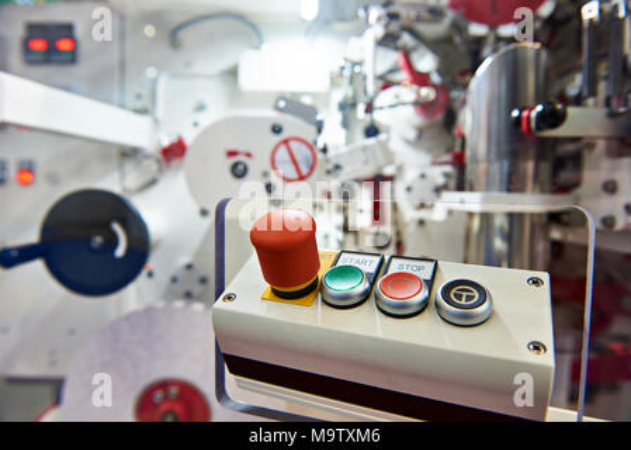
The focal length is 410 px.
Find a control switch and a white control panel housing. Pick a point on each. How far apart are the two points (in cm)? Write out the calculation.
Control switch: pixel (350, 279), depth ≈ 27.2 cm
White control panel housing: pixel (406, 343), depth ≈ 23.9 cm
Offset across the image ≈ 4.5 cm
Depth offset = 27.2 − 23.9 = 3.3 cm
Total distance = √(offset across the image² + depth offset²) = √(4.5² + 3.3²) = 5.6 cm
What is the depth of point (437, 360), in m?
0.234
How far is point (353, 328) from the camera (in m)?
0.249
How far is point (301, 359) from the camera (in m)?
0.266
